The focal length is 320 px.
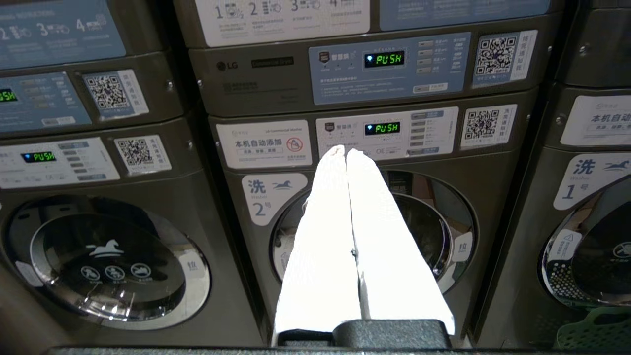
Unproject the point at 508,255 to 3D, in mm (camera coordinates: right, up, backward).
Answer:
(528, -202, -881)

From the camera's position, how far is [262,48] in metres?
0.564

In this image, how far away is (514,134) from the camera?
67.2cm

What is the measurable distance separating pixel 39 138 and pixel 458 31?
83.8 centimetres

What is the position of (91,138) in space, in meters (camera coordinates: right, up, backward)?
(-0.464, 0.089, -0.668)

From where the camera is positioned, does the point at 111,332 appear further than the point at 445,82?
Yes

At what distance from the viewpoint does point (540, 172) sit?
2.373 feet

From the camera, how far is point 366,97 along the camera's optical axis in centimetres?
61.0

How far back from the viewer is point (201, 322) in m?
1.043

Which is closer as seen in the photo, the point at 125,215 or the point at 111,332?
the point at 125,215

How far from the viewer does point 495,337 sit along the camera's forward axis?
1070 mm

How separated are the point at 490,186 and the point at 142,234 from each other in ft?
2.851

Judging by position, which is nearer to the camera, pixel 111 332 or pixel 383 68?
pixel 383 68

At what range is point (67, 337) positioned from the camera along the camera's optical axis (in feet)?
3.688

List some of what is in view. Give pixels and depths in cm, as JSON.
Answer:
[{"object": "green laundry basket", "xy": [597, 328], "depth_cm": 94.5}]

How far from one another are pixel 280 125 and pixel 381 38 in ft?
0.803

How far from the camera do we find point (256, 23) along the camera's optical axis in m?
0.542

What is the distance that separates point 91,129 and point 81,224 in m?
0.310
